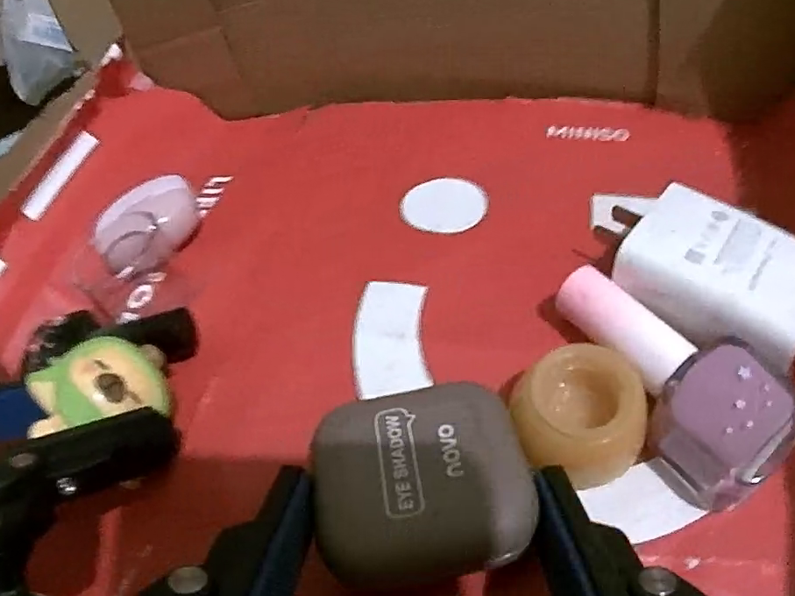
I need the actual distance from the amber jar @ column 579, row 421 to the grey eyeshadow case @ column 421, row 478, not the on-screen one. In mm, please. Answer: 42 millimeters
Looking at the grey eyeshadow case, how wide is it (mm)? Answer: 48 millimeters
